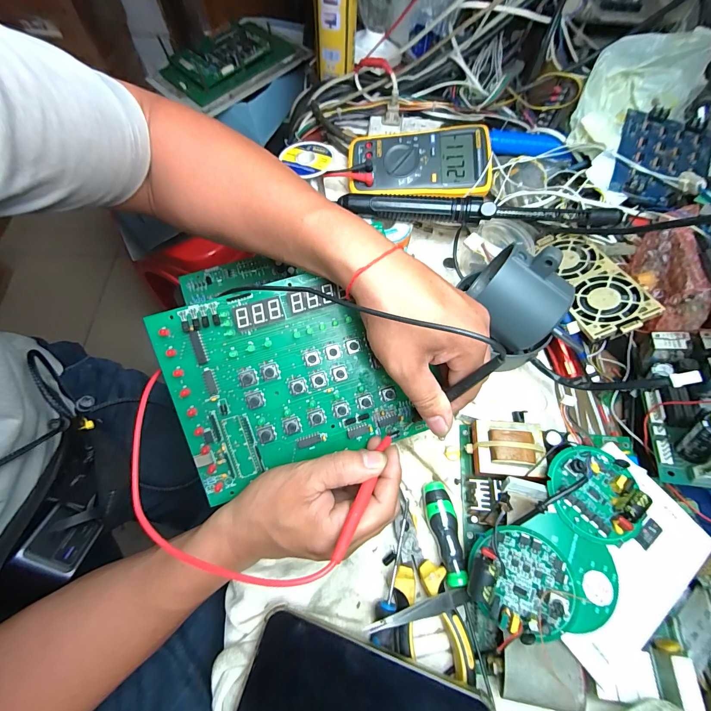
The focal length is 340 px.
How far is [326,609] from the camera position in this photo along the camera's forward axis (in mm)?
265

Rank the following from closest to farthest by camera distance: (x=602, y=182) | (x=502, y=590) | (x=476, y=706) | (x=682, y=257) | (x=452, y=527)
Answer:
(x=476, y=706) → (x=502, y=590) → (x=452, y=527) → (x=682, y=257) → (x=602, y=182)

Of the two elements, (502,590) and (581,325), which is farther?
(581,325)

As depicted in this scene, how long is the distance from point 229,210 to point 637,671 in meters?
0.43

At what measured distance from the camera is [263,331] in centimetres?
27.6

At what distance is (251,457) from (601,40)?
658 millimetres

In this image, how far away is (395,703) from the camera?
0.732ft

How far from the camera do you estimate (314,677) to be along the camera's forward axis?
235mm

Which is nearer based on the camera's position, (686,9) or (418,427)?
(418,427)

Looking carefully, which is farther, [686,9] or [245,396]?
[686,9]

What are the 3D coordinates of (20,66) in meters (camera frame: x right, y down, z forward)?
(-0.171, -0.148, 0.173)

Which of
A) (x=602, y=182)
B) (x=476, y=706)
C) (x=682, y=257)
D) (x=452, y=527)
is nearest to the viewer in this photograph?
(x=476, y=706)

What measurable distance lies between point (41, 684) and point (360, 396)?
0.29 meters

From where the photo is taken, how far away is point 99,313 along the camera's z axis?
1169 mm

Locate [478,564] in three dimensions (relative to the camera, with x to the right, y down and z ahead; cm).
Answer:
(9.0, 15.4, 24.9)

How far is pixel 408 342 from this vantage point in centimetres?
21.8

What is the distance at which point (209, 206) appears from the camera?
0.25 m

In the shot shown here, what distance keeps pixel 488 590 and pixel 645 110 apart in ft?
1.87

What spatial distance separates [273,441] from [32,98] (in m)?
0.25

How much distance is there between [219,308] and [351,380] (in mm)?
122

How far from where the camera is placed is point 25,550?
27.0 cm

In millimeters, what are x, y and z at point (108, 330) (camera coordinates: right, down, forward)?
(-842, -85, 1152)

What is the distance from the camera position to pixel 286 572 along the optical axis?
27.7 centimetres
